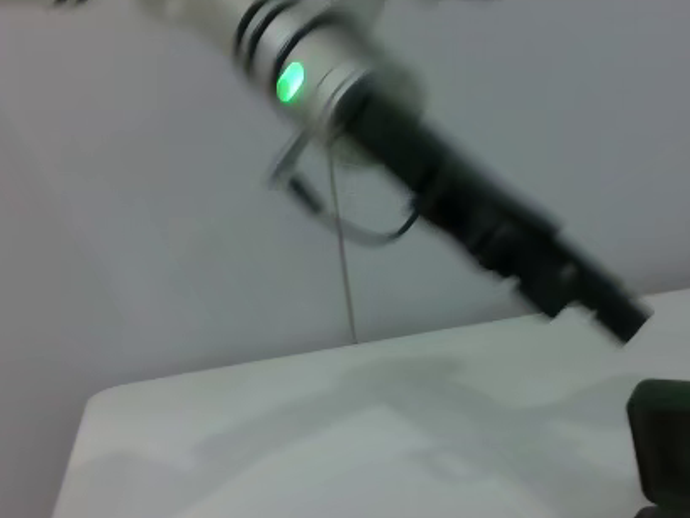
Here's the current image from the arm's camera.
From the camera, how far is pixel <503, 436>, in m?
0.601
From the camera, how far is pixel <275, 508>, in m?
0.542
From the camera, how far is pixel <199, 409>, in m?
0.692
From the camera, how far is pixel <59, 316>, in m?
0.761
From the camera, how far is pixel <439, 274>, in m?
0.808
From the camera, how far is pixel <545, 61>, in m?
0.779
